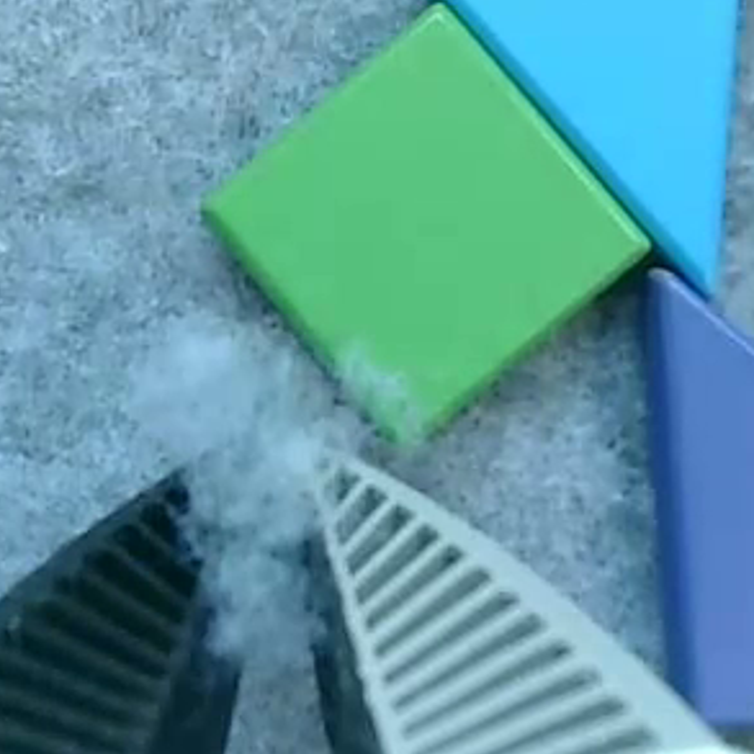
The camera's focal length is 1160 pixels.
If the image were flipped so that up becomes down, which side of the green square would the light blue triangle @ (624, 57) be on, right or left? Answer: right
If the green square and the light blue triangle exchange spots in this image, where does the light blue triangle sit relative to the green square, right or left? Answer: left
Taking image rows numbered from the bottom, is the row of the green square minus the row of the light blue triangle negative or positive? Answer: negative
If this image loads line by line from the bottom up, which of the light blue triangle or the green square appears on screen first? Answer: the green square
